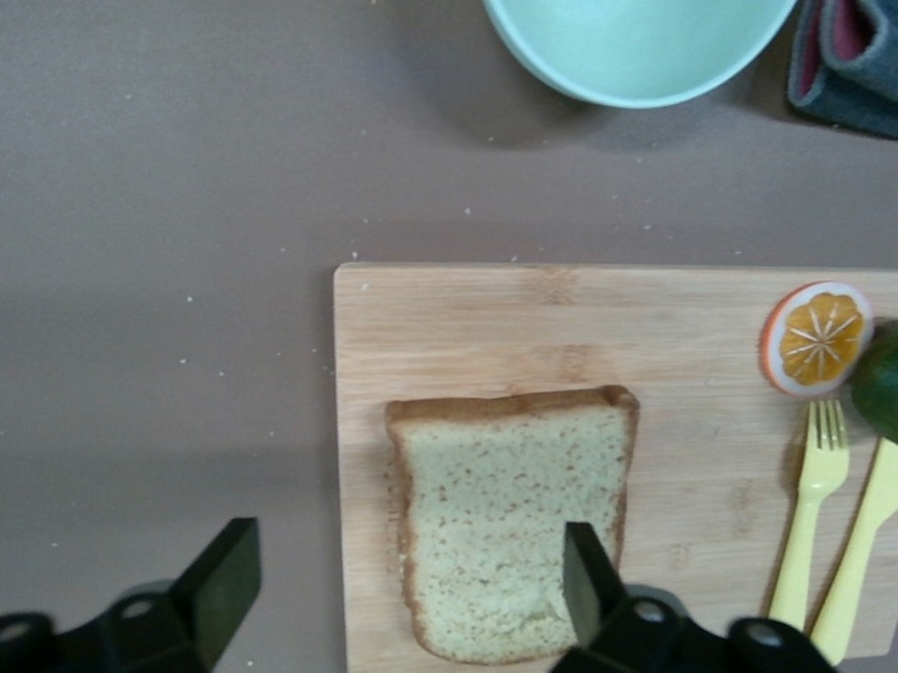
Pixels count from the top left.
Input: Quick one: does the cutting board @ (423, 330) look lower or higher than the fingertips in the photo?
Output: Higher.
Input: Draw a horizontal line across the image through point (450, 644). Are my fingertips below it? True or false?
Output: False.
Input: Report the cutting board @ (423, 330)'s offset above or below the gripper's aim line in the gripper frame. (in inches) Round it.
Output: 2 inches up.
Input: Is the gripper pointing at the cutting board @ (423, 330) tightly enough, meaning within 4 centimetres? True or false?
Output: False.
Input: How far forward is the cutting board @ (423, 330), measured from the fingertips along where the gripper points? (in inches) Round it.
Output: 3 inches.
